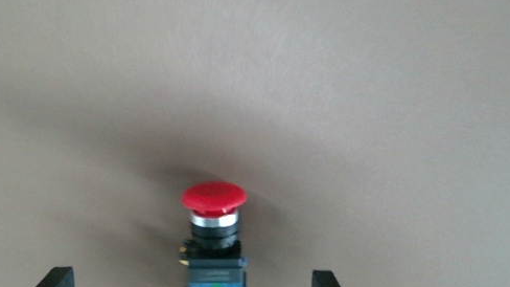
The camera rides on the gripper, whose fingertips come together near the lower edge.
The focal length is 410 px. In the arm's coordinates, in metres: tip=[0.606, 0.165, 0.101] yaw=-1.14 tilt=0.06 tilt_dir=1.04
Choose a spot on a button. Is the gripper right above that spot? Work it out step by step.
Button: pixel (215, 248)
Going straight down, the gripper lands at: (207, 226)
Error right in the picture: about 0.004 m
Error up in the picture: about -0.014 m
Picture right, in the arm's axes = (cos(yaw), sin(yaw)) = (cos(-1.14), sin(-1.14)) = (0.418, -0.909)
Picture up, in the arm's axes = (-sin(yaw), cos(yaw)) = (0.909, 0.418)
Move = error right * picture right + error up * picture up = 0.004 * (0.418, -0.909) + (-0.014) * (0.909, 0.418) = (-0.011, -0.009) m
Target = tip + move = (0.606, 0.165) + (-0.011, -0.009) = (0.595, 0.156) m
Length of the move = sqrt((-0.011)^2 + (-0.009)^2) = 0.014 m
Lined up (within 0.02 m)? 0.014 < 0.02, so yes
